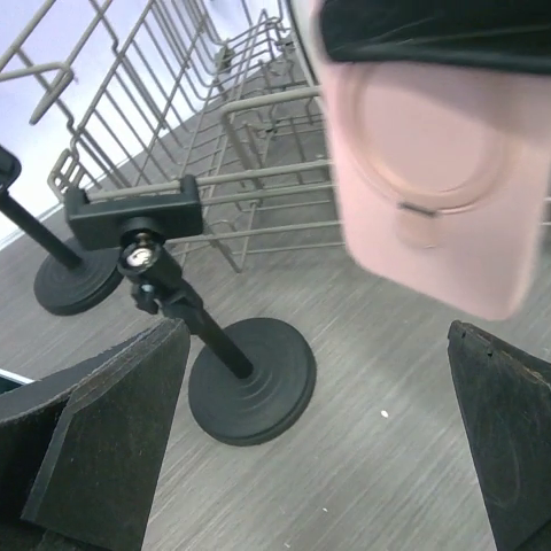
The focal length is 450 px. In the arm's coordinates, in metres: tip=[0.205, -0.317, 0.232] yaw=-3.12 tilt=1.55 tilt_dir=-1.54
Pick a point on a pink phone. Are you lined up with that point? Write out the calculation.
Pink phone: at (443, 149)
Where the gripper would land if lowered straight down: (390, 489)
Offset right in the image ≈ 0.047 m
Offset up in the image ≈ 0.028 m
Image right, in the arm's axes = (cos(yaw), sin(yaw)) = (cos(-3.12), sin(-3.12)) = (-1.000, -0.022)
Image up, in the arm's axes = (-sin(yaw), cos(yaw)) = (0.022, -1.000)
Move = offset right * image right + offset up * image up = 0.047 * (-1.000, -0.022) + 0.028 * (0.022, -1.000) = (-0.046, -0.029) m
New position = tip + move = (0.205, -0.317) + (-0.046, -0.029) = (0.159, -0.346) m
Distance to move = sqrt((-0.046)^2 + (-0.029)^2) = 0.054 m
Lined up (within 0.02 m)? 0.054 >= 0.02, so no
